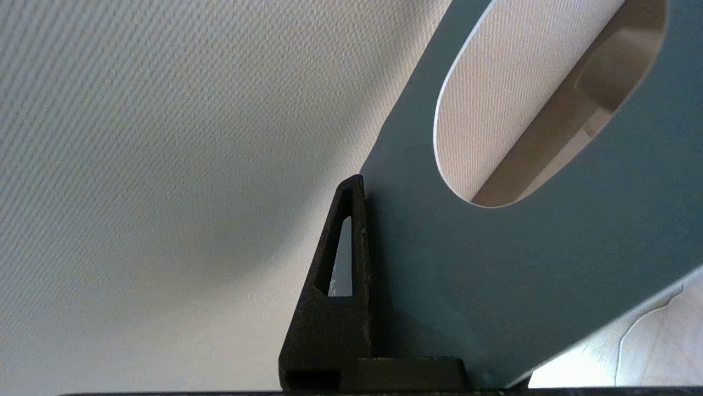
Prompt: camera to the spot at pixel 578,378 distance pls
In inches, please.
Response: approximately 45.6in

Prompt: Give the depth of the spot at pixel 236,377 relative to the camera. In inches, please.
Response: approximately 11.8in

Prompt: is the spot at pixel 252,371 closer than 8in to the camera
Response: no

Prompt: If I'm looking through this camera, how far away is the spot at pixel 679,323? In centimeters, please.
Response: approximately 142.4cm

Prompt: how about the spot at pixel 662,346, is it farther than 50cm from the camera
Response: yes

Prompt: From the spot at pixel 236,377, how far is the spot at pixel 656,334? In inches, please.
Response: approximately 65.7in

